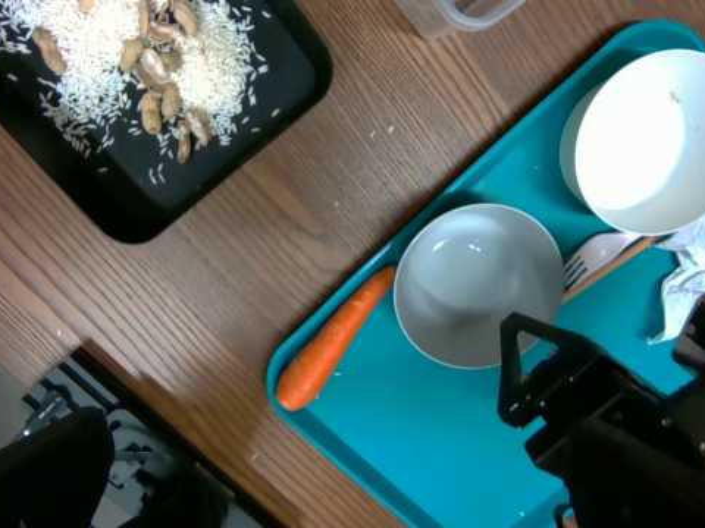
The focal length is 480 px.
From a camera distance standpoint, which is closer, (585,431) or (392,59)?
(585,431)

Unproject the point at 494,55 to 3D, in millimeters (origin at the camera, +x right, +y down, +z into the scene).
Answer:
(100, -147, 337)

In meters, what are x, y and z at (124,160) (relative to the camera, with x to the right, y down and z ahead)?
(-0.160, -0.073, 0.329)

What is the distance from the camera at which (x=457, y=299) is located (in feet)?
1.241

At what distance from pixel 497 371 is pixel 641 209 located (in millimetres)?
166

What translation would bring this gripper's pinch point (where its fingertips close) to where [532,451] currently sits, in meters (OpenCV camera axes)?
(0.100, 0.066, 0.162)

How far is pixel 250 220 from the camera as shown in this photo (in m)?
0.350

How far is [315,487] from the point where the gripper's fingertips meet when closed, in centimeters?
36.1

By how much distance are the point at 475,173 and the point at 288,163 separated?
0.442 ft

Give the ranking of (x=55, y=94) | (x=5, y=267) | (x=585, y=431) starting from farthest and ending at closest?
(x=5, y=267)
(x=55, y=94)
(x=585, y=431)

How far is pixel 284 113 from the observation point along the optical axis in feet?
1.083

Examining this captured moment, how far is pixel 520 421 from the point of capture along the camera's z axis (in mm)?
271

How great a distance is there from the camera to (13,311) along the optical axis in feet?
1.154

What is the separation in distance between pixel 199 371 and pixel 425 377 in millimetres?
184

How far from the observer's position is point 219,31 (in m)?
0.307

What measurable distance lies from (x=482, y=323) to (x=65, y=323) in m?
0.324

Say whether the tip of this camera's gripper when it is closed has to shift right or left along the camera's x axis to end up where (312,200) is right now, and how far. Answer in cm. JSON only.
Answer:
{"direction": "left", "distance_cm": 2.6}

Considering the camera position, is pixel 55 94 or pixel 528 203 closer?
pixel 55 94

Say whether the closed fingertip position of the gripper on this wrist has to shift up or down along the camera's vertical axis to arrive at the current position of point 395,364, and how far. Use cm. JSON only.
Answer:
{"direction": "down", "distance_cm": 4.8}

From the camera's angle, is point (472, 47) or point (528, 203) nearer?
point (472, 47)

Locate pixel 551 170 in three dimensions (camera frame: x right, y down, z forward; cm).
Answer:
(14.9, -7.0, 36.1)

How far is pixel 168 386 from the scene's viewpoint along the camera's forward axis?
1.242 feet

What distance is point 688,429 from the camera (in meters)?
0.228

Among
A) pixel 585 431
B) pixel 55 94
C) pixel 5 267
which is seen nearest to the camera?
pixel 585 431

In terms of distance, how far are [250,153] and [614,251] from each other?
0.940 ft

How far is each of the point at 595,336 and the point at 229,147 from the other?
0.329 m

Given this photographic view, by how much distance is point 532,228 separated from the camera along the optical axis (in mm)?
346
